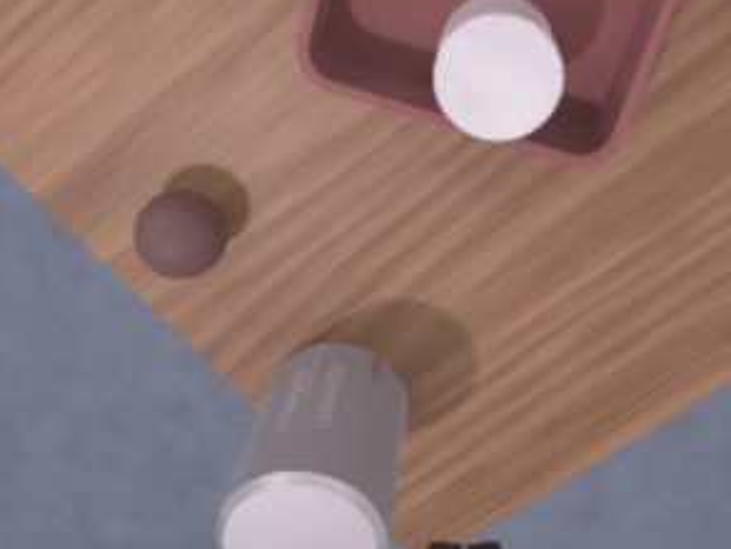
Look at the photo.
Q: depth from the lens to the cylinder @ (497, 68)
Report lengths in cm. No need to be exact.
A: 33
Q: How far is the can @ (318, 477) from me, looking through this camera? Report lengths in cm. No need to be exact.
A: 37
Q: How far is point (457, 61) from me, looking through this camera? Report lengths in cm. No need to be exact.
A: 33
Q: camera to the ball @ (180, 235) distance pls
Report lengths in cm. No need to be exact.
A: 40
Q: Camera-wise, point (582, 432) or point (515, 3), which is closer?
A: point (515, 3)
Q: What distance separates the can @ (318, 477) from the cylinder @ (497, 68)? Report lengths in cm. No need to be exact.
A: 18
